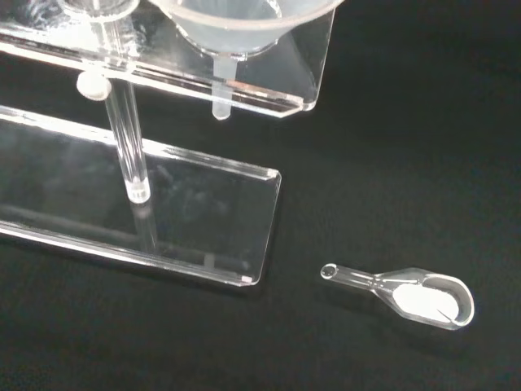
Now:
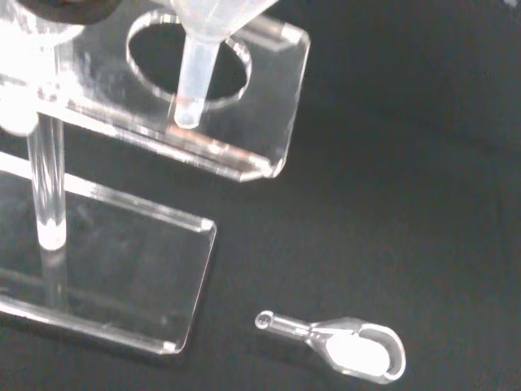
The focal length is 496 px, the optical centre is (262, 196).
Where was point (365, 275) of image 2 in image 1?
[432, 229]
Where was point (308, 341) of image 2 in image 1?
[373, 291]
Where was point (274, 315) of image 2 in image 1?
[338, 267]
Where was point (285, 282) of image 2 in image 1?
[349, 238]
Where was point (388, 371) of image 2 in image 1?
[457, 318]
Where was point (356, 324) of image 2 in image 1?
[421, 274]
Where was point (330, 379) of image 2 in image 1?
[397, 324]
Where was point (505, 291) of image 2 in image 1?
out of view
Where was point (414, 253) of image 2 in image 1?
[487, 206]
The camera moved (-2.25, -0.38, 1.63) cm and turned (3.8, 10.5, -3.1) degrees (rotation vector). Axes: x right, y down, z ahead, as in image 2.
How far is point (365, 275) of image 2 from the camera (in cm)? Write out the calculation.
In image 1: (432, 229)
Lens distortion: small
Without the rotation = (432, 229) rotated by (-3.8, -10.5, 3.1) degrees = (333, 267)
Shift in x = 333 − 365 = -32 px
Pixels from centre = 333 − 262 = 71 px
Depth = (focal length × move right − pixels from centre × move ahead) / shift = (496 × (-2.25) − 71 × 1.63) / (-32) = (-1116 − 115.73) / (-32) = -1231.73 / (-32) = 38.5 cm
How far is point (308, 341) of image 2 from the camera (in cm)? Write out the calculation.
In image 1: (373, 291)
Lens distortion: small
Without the rotation = (373, 291) rotated by (-3.8, -10.5, 3.1) degrees = (275, 326)
Shift in x = 275 − 308 = -33 px
Pixels from centre = 275 − 262 = 13 px
Depth = (focal length × move right − pixels from centre × move ahead) / shift = (496 × (-2.25) − 13 × 1.63) / (-33) = (-1116 − 21.19) / (-33) = -1137.19 / (-33) = 34.5 cm
